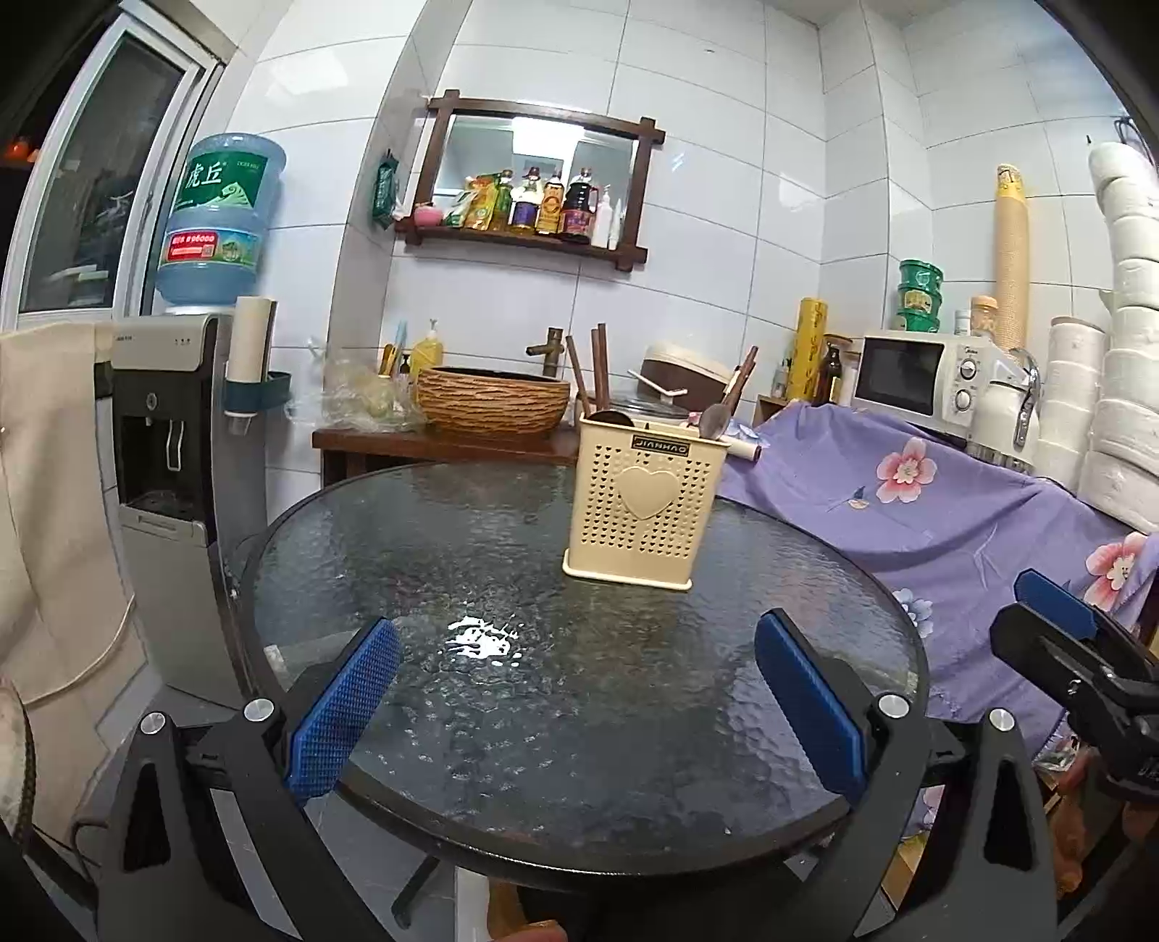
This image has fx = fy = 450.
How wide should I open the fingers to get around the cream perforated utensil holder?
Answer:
~13.2 centimetres
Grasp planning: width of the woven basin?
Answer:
~14.0 centimetres
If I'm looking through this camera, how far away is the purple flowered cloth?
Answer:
~61.6 centimetres
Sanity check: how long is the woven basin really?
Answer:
~35.5 centimetres
